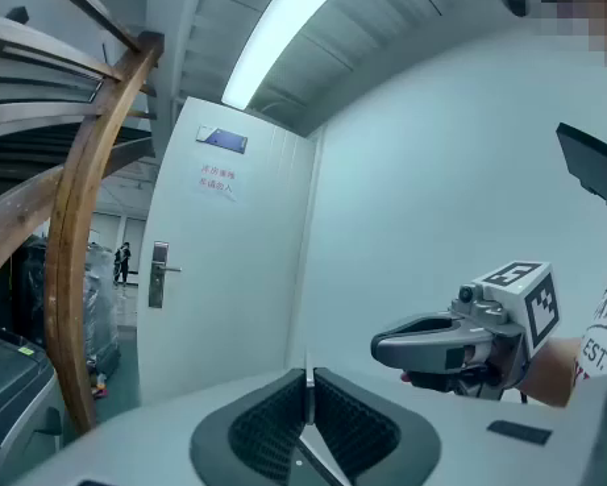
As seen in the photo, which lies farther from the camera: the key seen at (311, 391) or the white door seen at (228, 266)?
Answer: the white door
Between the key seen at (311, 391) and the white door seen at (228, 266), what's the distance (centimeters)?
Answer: 108.5 centimeters
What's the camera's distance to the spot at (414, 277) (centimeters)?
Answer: 67.2 centimeters
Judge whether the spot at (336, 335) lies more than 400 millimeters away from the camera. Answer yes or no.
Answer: yes
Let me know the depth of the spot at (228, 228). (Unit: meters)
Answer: 1.099 meters
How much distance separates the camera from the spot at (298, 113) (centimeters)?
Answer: 177.3 centimeters
